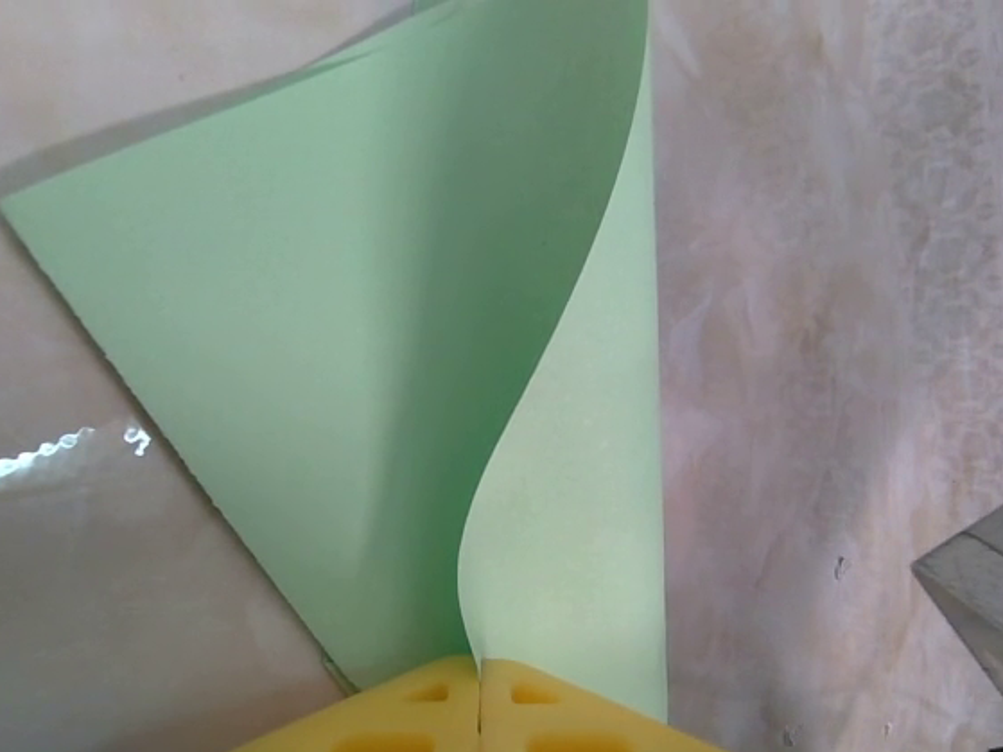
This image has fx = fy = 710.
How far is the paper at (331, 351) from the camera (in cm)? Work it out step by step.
Physical size ~ 7.4 cm
Edges: (323, 63), (340, 668)
Apparent size = sqrt((340 - 323)**2 + (668 - 63)**2) = 605 px
Depth = focal length * physical size / apparent size = 710 * 7.4 / 605 = 8.7 cm
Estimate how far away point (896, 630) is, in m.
0.242
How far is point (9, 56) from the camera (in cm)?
6.4
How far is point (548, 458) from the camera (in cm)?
11.2
